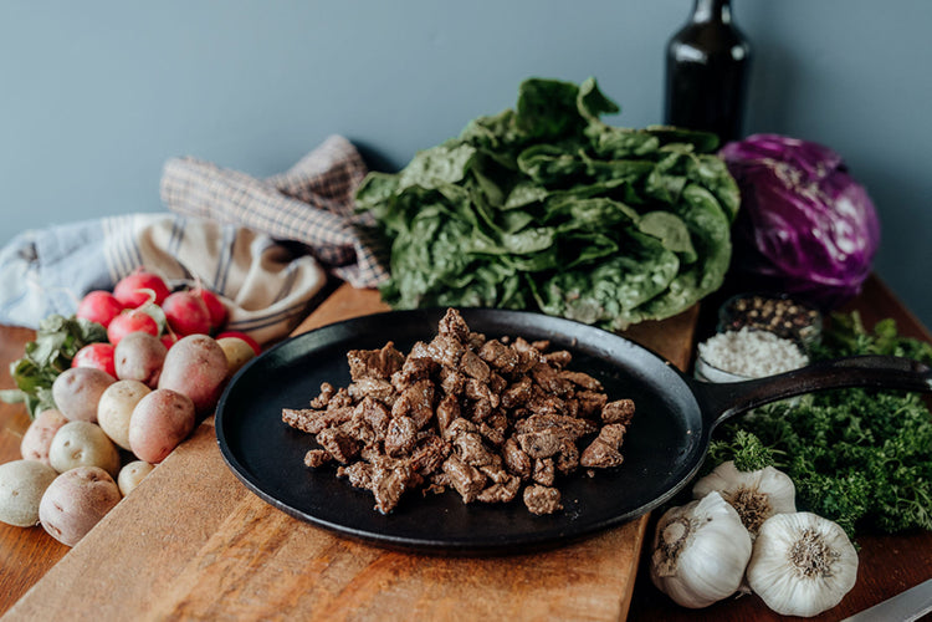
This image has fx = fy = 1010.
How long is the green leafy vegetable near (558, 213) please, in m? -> 0.254 m.
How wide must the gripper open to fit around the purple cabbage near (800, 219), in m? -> 0.138 m.
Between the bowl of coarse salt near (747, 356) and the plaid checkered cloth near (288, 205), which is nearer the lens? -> The bowl of coarse salt.
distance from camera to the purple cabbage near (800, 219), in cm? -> 72.1 cm.
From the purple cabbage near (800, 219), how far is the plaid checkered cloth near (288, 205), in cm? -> 38.6 cm.
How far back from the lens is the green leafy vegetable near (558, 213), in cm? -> 67.4 cm.
